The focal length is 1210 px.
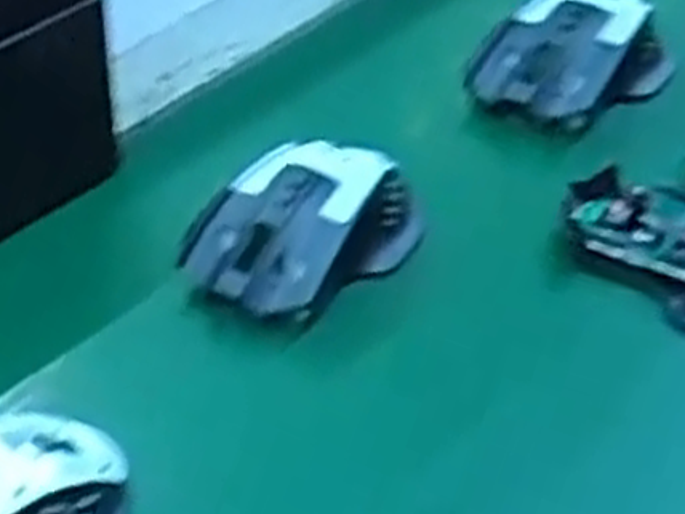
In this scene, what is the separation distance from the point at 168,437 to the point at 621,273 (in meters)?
0.190

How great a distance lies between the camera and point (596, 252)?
50.4 centimetres

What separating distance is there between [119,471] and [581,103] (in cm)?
28.2

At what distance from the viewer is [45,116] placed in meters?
0.502

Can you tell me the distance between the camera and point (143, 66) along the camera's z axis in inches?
23.70

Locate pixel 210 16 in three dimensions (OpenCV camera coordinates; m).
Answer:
(-0.068, -0.122, 0.626)

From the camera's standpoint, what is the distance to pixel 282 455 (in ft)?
1.686

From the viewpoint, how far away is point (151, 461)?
0.497m

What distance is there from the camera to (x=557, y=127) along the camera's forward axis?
58.0cm

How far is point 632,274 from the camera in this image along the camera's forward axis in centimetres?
49.9

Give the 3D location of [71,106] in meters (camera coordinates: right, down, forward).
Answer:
(-0.115, -0.064, 0.511)

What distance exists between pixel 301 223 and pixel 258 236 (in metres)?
0.017

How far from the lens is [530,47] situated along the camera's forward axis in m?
0.581

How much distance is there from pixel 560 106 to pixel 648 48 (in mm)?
70

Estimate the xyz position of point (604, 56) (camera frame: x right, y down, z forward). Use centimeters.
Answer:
(11.3, -8.8, 57.8)

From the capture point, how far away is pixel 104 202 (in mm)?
543
